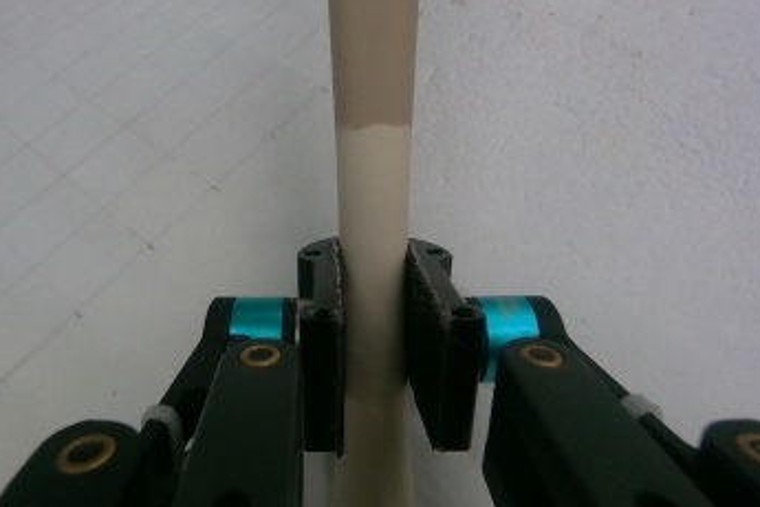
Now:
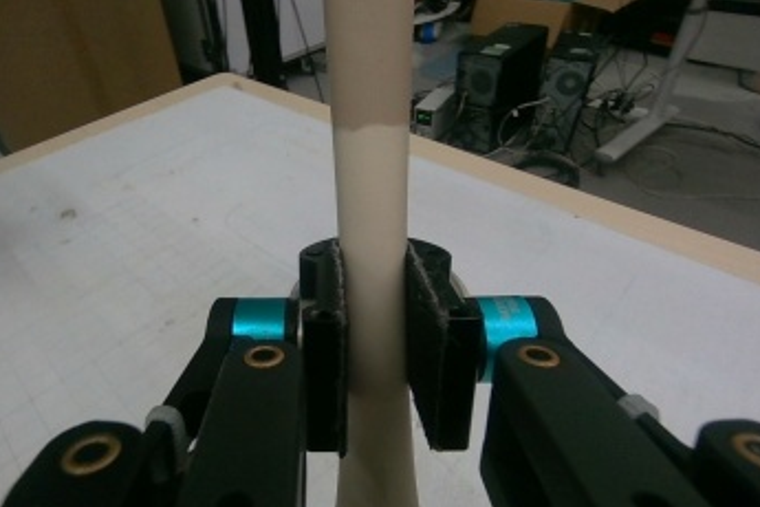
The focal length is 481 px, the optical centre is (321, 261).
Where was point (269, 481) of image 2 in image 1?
on the gripper
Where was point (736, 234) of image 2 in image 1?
out of view
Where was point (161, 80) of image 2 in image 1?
out of view
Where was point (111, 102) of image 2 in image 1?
out of view
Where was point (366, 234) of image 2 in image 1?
moved
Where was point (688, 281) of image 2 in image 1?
out of view
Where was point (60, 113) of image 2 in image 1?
out of view
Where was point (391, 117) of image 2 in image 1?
moved
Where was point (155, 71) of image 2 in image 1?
out of view
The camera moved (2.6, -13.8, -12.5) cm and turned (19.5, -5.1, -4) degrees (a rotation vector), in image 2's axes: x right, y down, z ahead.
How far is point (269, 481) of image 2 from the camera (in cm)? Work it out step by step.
In image 1: it moves with the camera, so can't triangulate
Estimated depth: about 4.7 cm
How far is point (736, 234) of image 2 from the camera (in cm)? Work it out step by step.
In image 1: out of view, so can't triangulate
Estimated depth: about 134.6 cm
